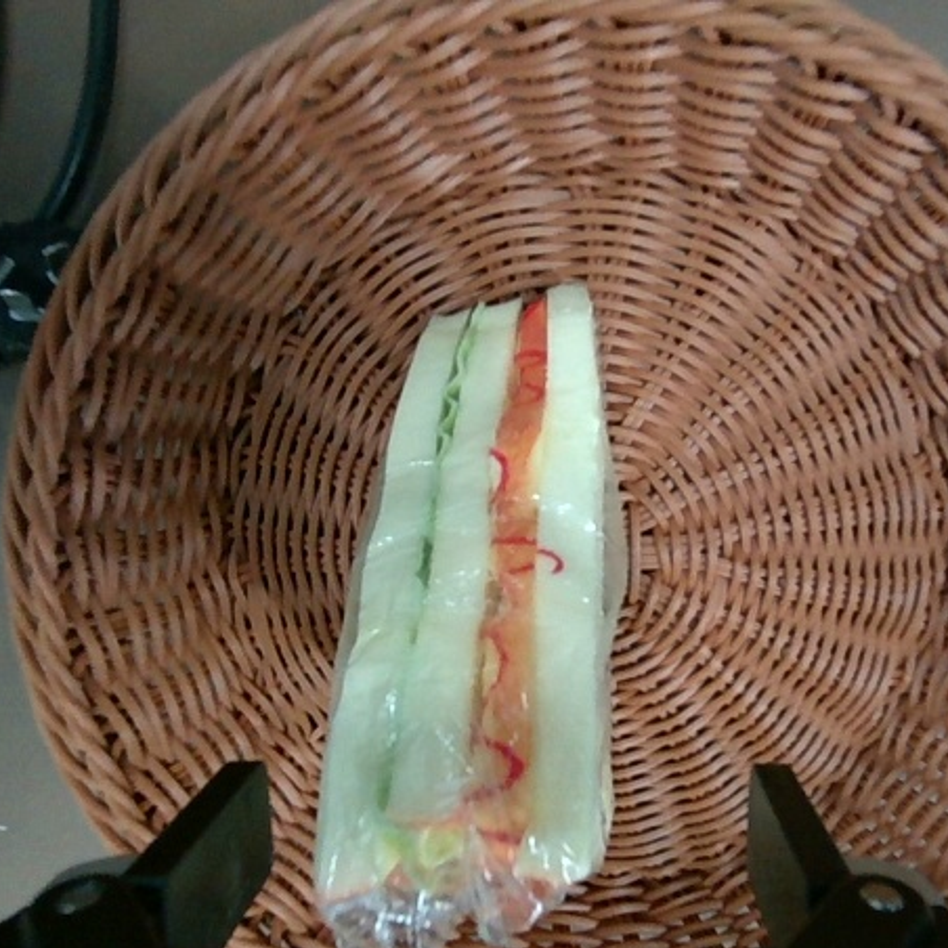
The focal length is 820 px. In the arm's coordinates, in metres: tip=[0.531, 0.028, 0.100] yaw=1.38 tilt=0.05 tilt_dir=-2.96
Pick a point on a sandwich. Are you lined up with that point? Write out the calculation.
Sandwich: pixel (483, 630)
Going straight down, the gripper lands at: (515, 774)
Gap right in the image ≈ -0.005 m
Gap up in the image ≈ 0.031 m
Image right, in the arm's axes = (cos(yaw), sin(yaw)) = (cos(1.38), sin(1.38)) = (0.190, 0.982)
Image up, in the arm's axes = (-sin(yaw), cos(yaw)) = (-0.982, 0.190)
Move = gap right × image right + gap up × image up = -0.005 × (0.190, 0.982) + 0.031 × (-0.982, 0.190) = (-0.031, 0.001) m
Target = tip + move = (0.531, 0.028) + (-0.031, 0.001) = (0.500, 0.029) m
Distance to move = √((-0.031)² + 0.001²) = 0.031 m
Lined up (within 0.02 m)? 0.031 ≥ 0.02, so no
